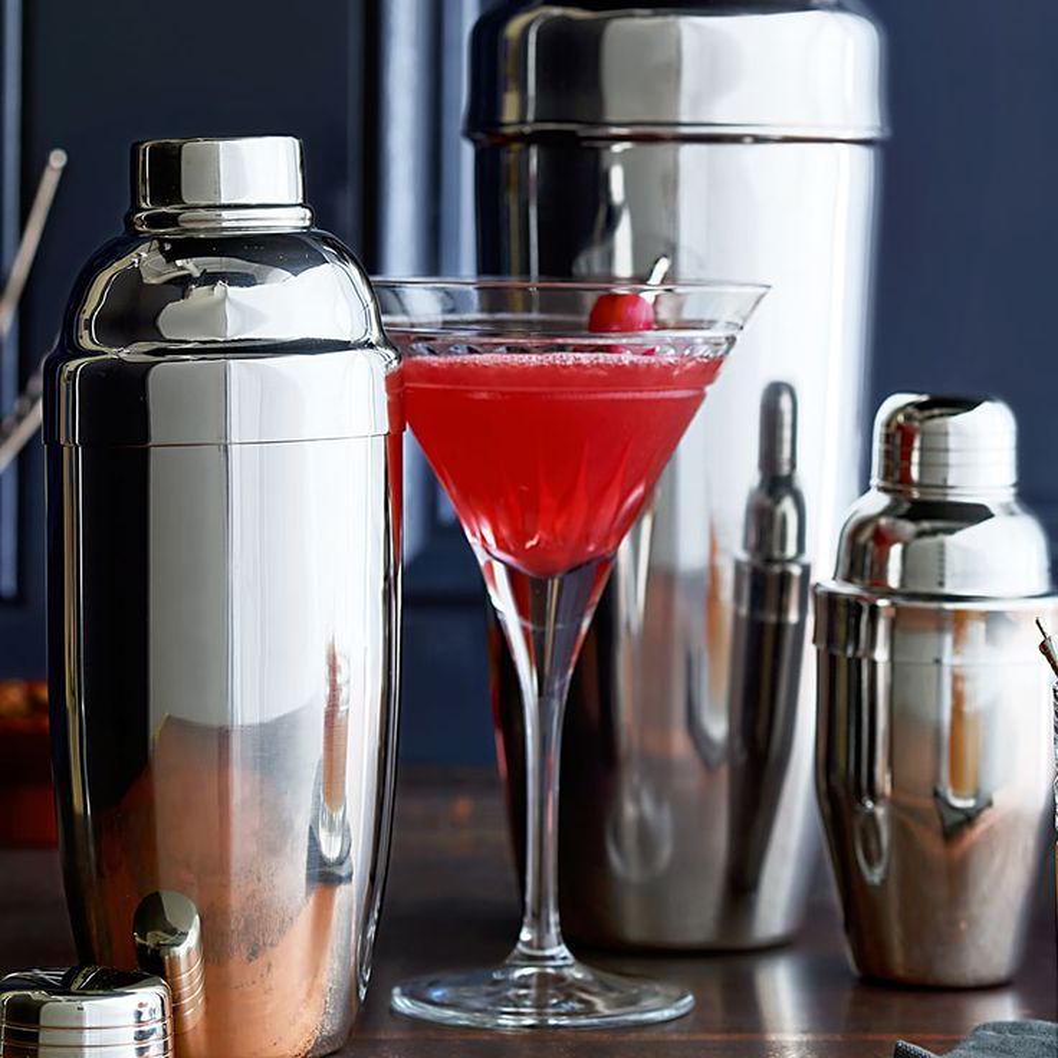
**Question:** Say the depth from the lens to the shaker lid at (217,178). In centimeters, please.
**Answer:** 74.4

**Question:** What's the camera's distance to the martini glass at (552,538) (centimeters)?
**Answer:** 80.9

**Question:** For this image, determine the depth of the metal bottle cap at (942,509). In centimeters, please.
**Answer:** 81.3

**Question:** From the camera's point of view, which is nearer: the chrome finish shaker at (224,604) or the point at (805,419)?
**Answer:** chrome finish shaker at (224,604)

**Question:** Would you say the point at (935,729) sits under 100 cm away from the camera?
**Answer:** Yep.

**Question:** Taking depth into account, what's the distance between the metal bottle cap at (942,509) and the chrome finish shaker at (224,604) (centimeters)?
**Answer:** 20.1

